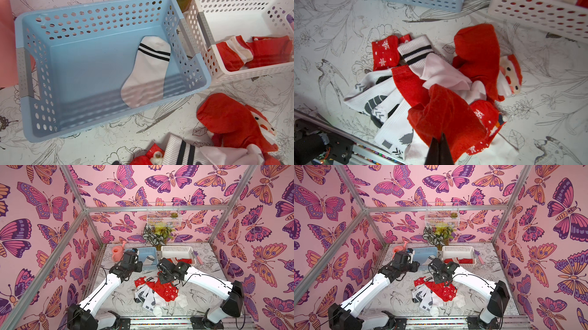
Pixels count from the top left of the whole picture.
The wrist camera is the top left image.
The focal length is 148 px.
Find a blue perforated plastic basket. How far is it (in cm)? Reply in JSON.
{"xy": [91, 8], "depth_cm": 28.5}
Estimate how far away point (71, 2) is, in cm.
37.7
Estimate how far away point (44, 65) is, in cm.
28.2
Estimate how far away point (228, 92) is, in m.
0.365
